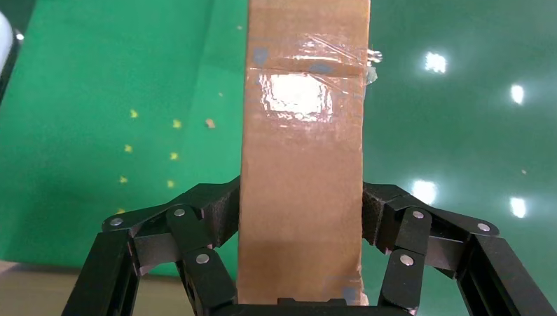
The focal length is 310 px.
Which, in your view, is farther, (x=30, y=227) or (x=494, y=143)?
(x=494, y=143)

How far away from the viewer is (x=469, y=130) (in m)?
0.687

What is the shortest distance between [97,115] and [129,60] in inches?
4.22

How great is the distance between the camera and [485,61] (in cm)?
72.1

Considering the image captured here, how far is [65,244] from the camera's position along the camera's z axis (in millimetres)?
451

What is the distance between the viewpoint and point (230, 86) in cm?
55.4

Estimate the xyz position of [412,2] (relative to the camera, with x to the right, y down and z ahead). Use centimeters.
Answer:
(30.0, -34.8, 68.1)

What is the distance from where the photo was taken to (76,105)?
1.566 feet

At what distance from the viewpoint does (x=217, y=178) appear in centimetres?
53.0

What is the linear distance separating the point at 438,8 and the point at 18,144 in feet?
2.811

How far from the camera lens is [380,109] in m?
0.633

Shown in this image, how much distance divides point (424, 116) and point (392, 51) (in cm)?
15.5

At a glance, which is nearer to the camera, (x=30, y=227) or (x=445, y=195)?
(x=30, y=227)

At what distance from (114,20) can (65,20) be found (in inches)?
2.82

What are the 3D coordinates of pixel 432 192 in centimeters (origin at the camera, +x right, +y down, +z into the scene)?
(32.8, 7.4, 64.7)

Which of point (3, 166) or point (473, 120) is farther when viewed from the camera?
point (473, 120)

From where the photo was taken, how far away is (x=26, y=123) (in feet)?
1.494

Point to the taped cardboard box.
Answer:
[303, 143]
